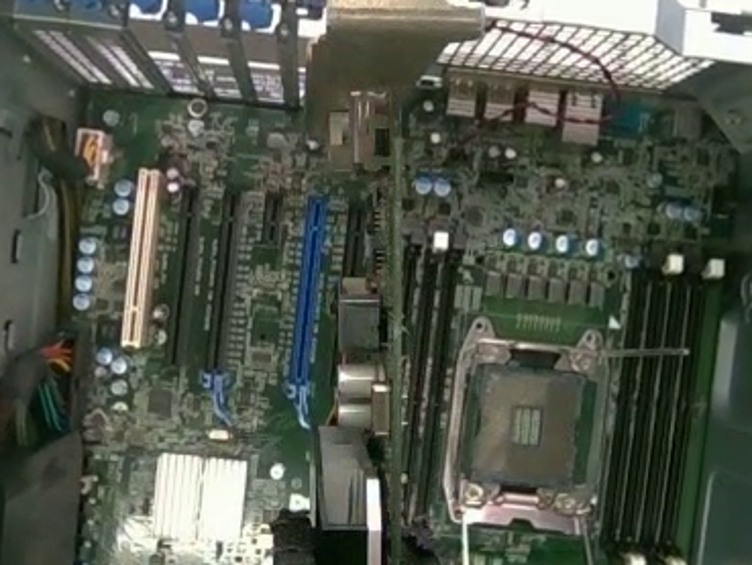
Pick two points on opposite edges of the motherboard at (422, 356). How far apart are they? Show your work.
Actual size ≈ 30.6 cm
Opposite edges: (96, 356), (712, 356)
Size in the image = 712 - 96 = 616 px
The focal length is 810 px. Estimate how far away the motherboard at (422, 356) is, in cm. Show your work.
Distance from the camera = focal length * actual size / size in the image = 810 * 30.6 / 616 = 40.2 cm
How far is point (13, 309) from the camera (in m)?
0.34
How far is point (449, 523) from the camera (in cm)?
39.9
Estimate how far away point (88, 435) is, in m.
0.40
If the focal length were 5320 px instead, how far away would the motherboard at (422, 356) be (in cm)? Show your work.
Distance from the camera = focal length * actual size / size in the image = 5320 * 30.6 / 616 = 264.3 cm
